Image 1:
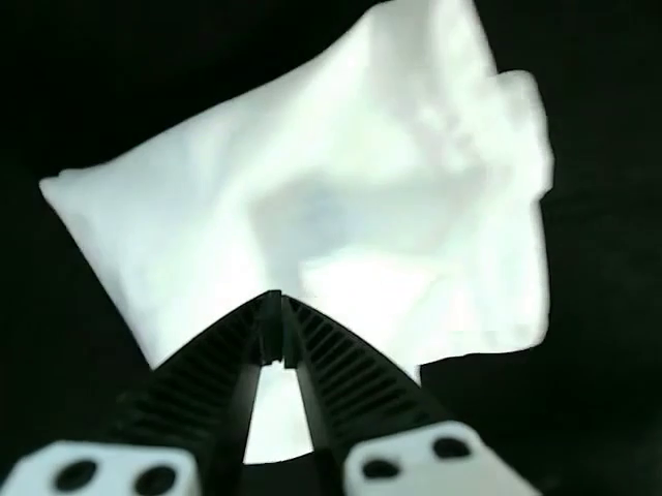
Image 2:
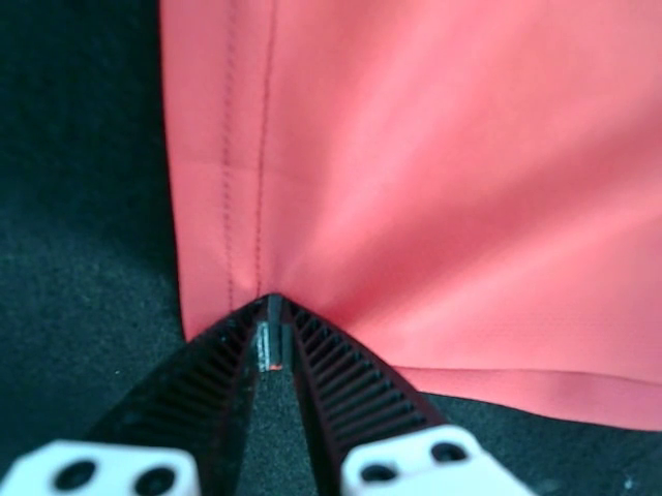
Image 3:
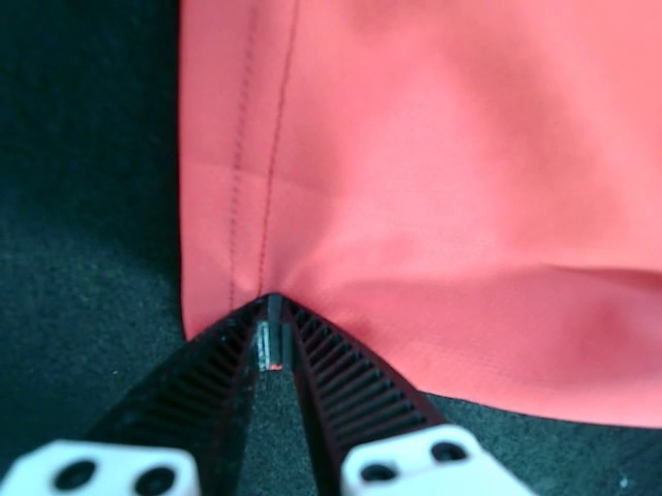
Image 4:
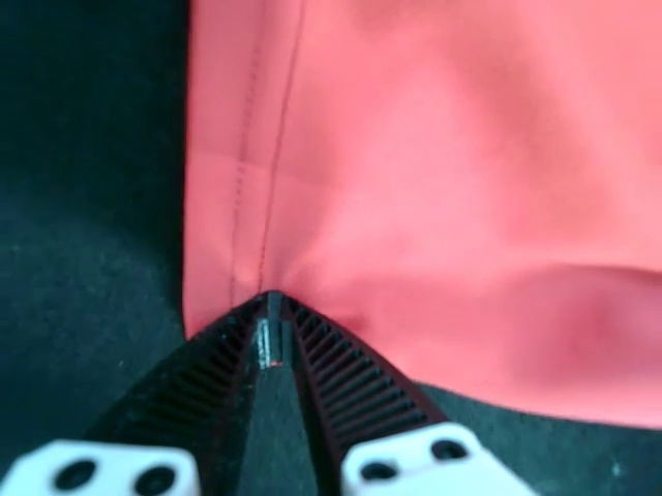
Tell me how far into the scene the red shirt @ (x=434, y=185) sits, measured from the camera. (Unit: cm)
around 12.7 cm
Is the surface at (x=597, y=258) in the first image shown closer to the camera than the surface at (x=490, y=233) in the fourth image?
no
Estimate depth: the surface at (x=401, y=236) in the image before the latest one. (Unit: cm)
around 13.0 cm
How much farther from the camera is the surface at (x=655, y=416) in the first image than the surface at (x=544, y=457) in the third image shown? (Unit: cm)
6.0 cm
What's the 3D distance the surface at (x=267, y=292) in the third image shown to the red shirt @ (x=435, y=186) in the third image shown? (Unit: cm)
around 5.5 cm
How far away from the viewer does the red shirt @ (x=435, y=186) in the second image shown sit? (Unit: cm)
around 12.9 cm
